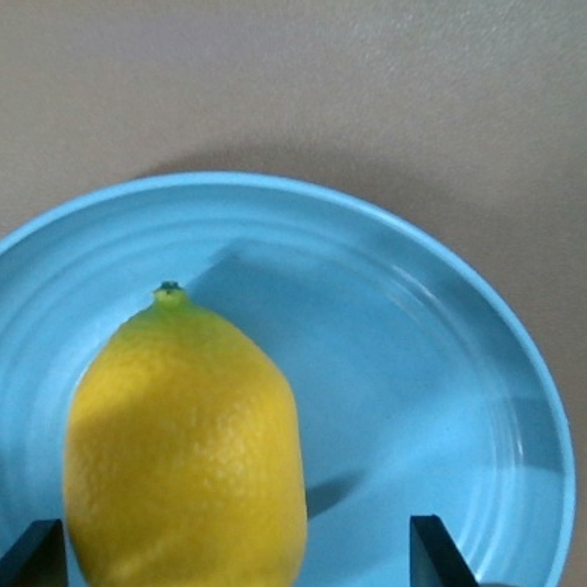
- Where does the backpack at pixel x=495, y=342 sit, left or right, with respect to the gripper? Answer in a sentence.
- I'd need a view that shows the backpack, and this one doesn't.
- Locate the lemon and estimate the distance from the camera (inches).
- x=183, y=471, 5 inches
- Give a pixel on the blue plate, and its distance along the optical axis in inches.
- x=427, y=371, 7 inches
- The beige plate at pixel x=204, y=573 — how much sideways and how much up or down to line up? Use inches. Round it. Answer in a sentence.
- I don't see the beige plate anywhere in the frame.
